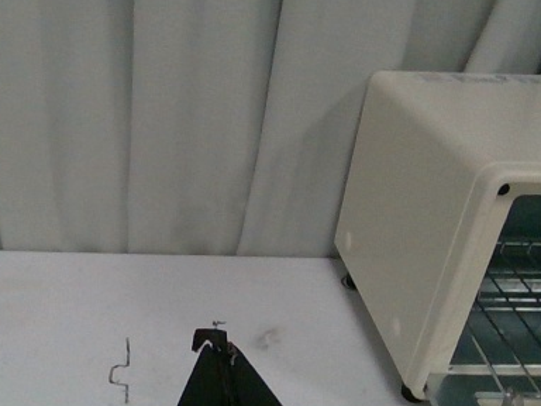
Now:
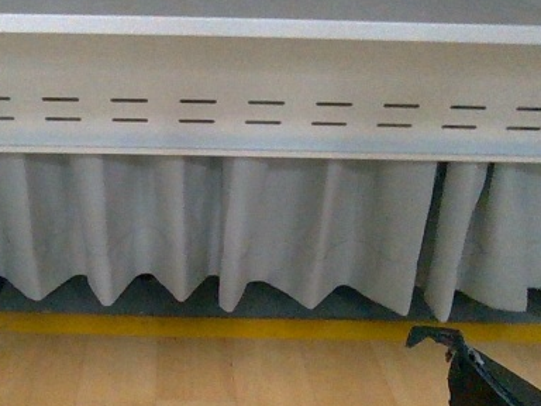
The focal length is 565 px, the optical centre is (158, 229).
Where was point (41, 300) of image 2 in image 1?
hidden
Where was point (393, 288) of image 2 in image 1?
hidden
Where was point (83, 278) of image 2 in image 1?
hidden
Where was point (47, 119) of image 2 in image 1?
hidden
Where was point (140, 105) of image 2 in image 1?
hidden
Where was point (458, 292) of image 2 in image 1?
hidden
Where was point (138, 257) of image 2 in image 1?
hidden
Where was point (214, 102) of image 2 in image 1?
hidden
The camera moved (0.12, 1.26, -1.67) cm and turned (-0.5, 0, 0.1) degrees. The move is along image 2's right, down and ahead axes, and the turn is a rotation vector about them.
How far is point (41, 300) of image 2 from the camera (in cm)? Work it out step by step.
Same point in image 1: hidden, so can't triangulate
Depth ≈ 97.2 cm
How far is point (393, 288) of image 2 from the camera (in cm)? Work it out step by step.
Same point in image 1: hidden, so can't triangulate
Depth ≈ 91.3 cm
